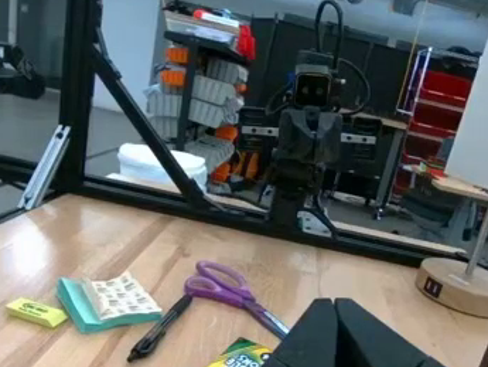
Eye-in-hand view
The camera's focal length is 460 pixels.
Your fingertips get to the black pen if you move the hand 132 millimetres left, 170 millimetres down and 239 millimetres forward.
To line up with the purple-handled scissors, the gripper must shift left.
The purple-handled scissors has a depth from the camera of 530 millimetres.
